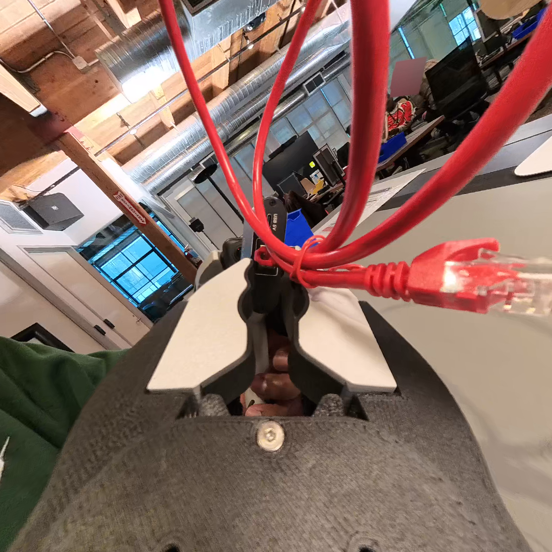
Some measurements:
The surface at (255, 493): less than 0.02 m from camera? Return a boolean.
False

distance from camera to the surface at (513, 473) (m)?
0.103 m

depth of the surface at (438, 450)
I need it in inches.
2.0 in

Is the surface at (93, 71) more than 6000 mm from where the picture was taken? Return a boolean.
False

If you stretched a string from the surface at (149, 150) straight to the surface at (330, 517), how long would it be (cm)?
522.0 cm

